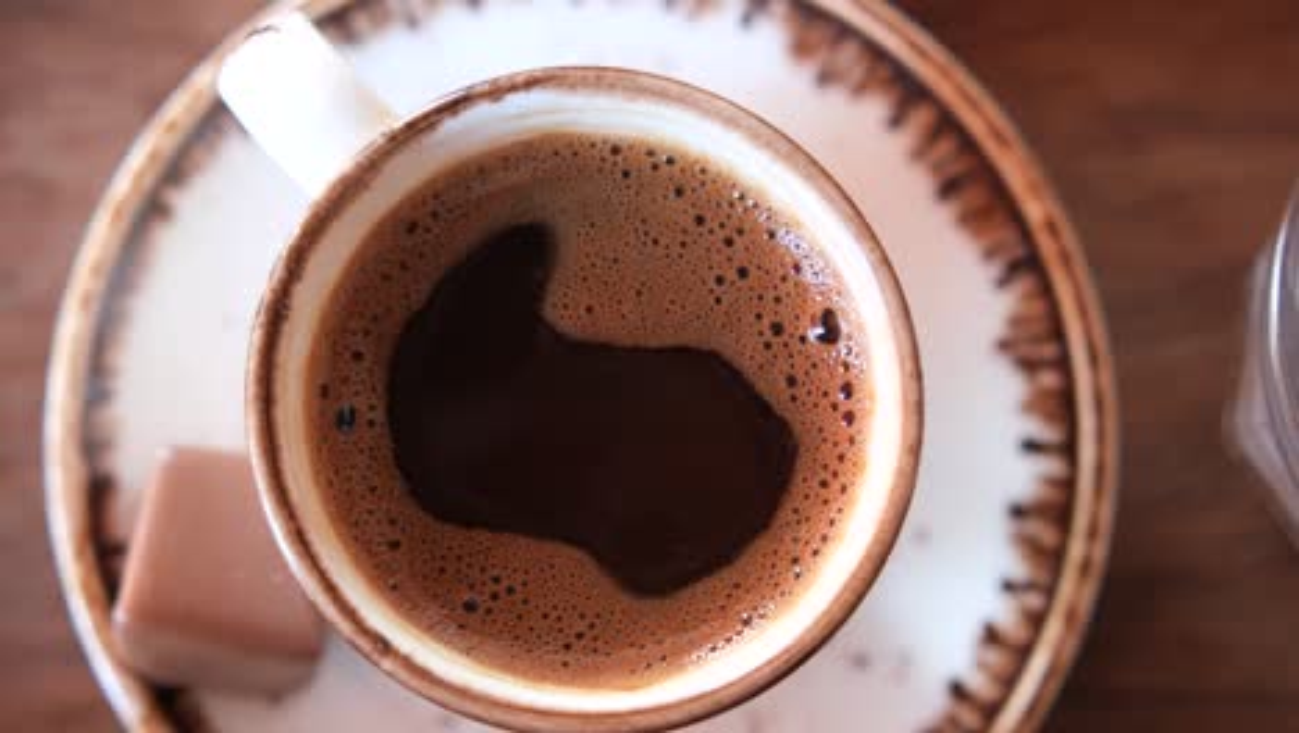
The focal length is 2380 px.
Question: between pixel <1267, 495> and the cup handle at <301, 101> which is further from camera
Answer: The farther one is pixel <1267, 495>.

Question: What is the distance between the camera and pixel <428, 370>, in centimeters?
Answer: It's 26.5 centimeters away.

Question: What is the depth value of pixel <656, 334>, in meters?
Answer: Its depth is about 0.266 meters.

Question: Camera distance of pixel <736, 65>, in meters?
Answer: I'd estimate 0.269 meters.

